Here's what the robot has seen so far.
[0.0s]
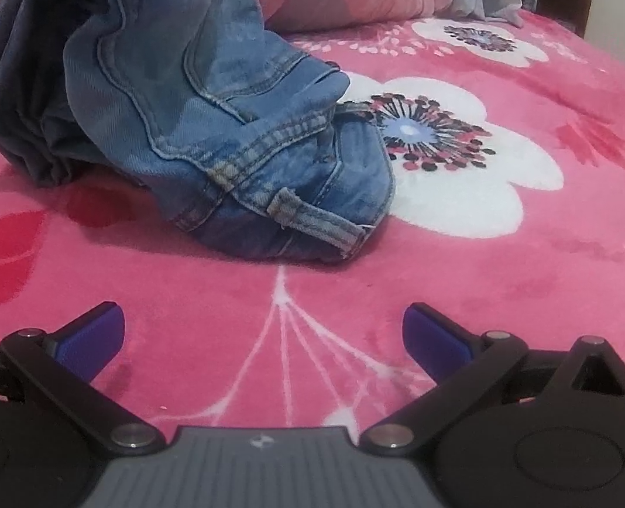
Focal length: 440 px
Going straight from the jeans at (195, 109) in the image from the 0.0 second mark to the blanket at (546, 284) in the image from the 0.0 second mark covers 0.207 metres.
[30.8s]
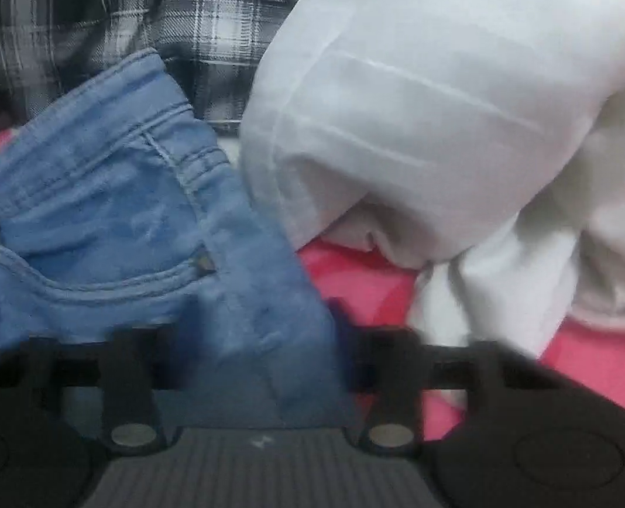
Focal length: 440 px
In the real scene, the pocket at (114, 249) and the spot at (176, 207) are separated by 0.030 metres, point to point.
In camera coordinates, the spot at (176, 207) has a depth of 0.161 metres.
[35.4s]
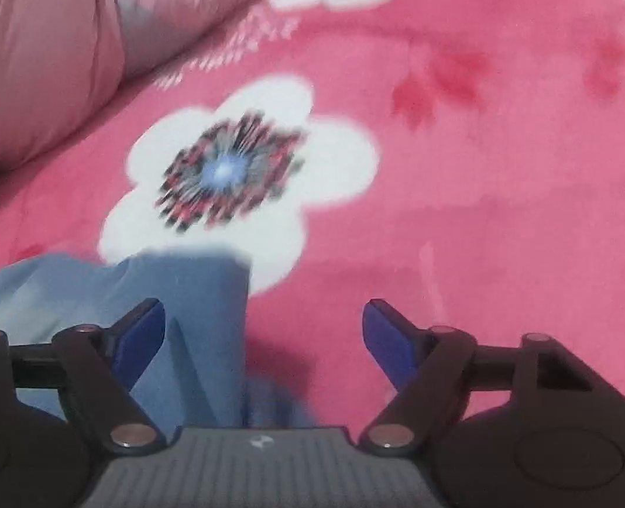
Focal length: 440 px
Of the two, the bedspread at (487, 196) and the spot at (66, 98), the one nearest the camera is the bedspread at (487, 196).
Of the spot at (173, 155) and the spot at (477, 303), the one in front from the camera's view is the spot at (477, 303).
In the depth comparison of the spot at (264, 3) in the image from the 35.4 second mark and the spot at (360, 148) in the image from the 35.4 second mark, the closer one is the spot at (360, 148) in the image from the 35.4 second mark.
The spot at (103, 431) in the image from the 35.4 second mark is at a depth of 0.057 metres.
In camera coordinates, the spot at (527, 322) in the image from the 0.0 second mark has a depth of 0.195 metres.
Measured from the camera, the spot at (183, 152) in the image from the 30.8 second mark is 0.160 metres away.
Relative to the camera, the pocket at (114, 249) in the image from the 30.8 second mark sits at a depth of 0.158 metres.
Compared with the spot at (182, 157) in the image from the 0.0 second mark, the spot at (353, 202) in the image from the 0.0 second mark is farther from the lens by 0.030 metres.
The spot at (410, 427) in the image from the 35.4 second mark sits 0.064 metres from the camera.
